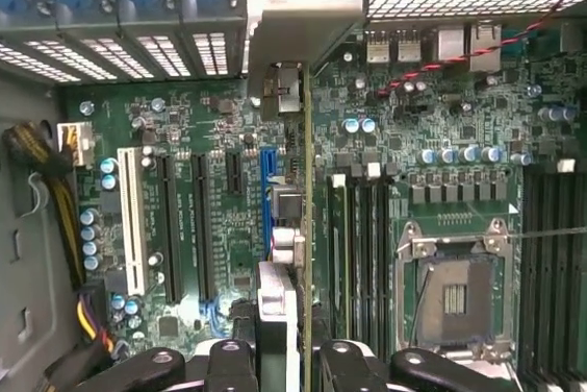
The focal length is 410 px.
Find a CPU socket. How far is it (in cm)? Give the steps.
Pixel: (452, 292)
Opposite edges: (395, 289), (512, 287)
Size in the image = sqrt((512 - 395)^2 + (289 - 287)^2) = 117 px
Physical size: about 7.7 cm
Depth = focal length * physical size / size in the image = 410 * 7.7 / 117 = 27.0 cm
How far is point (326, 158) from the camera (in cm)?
24.8
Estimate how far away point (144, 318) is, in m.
0.253
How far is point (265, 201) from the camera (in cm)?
24.2
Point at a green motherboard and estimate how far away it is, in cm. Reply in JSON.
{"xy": [203, 125], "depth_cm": 24.4}
